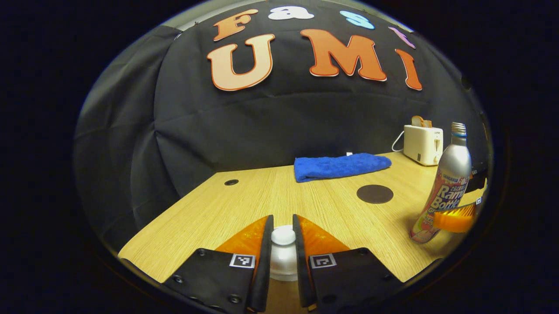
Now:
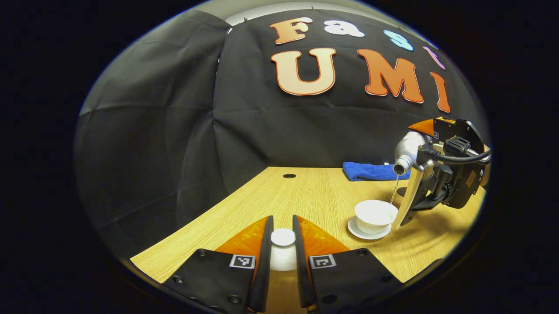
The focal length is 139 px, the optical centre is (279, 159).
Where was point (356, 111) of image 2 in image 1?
[301, 98]
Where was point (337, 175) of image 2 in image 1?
[285, 175]
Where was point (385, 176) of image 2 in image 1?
[343, 171]
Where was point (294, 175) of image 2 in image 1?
[237, 181]
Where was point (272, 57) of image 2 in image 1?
[208, 55]
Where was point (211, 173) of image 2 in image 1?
[162, 187]
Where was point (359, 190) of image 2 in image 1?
[304, 195]
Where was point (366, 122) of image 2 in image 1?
[316, 110]
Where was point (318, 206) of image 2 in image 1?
[244, 222]
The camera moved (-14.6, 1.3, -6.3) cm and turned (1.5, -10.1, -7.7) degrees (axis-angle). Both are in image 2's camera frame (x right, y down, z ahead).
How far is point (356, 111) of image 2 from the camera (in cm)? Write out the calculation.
In image 1: (301, 98)
Lens distortion: too large to triangulate
Depth ~ 53.2 cm
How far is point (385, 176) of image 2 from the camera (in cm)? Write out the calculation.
In image 1: (343, 171)
Lens distortion: too large to triangulate
Depth ~ 42.5 cm
